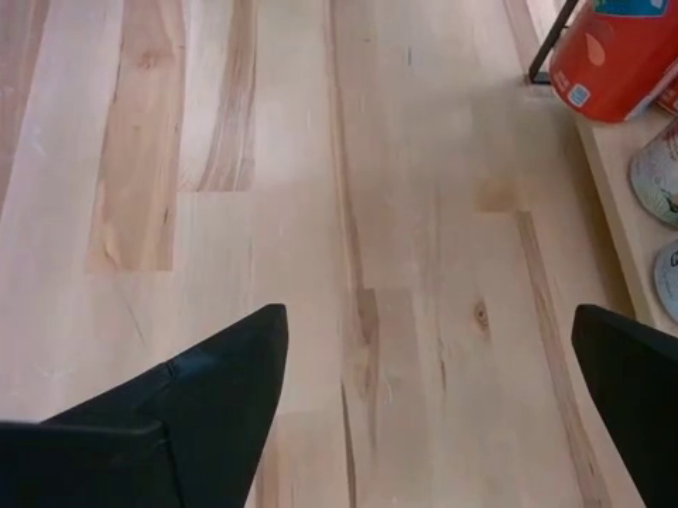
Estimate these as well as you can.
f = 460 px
What is the forward (approach-axis) distance from the jaw tips to the red fanta can near (x=636, y=40)? A rough figure will do.
Answer:
About 6 inches.
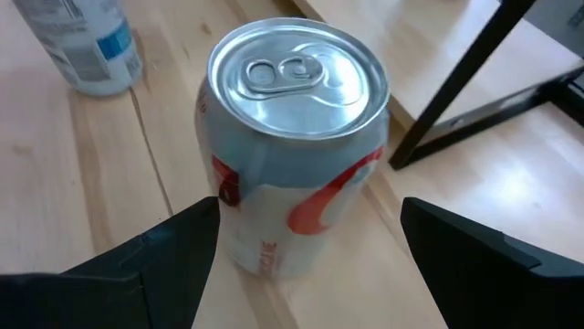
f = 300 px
What is the forward (approach-axis) distance from the jaw tips to the white can near (x=79, y=27)? A rough figure will do.
Answer:
About 4 inches.
